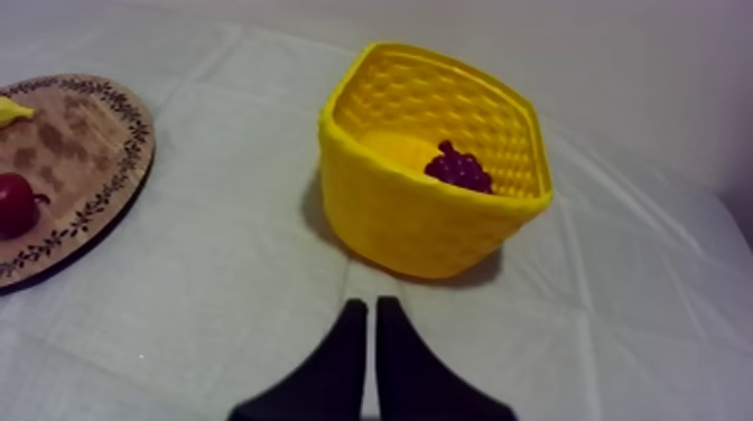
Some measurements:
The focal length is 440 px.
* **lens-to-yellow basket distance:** 0.455 metres
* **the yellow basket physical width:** 0.158 metres
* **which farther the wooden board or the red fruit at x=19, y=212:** the wooden board
